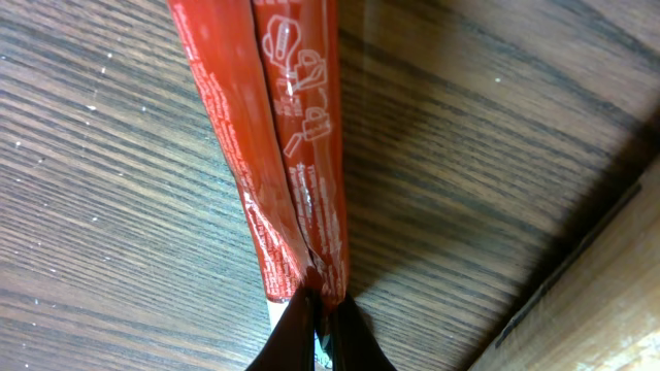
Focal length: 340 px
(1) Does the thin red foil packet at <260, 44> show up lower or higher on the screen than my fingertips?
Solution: higher
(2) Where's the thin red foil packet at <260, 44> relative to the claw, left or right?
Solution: left
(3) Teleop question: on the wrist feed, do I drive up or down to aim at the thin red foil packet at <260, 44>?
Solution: up
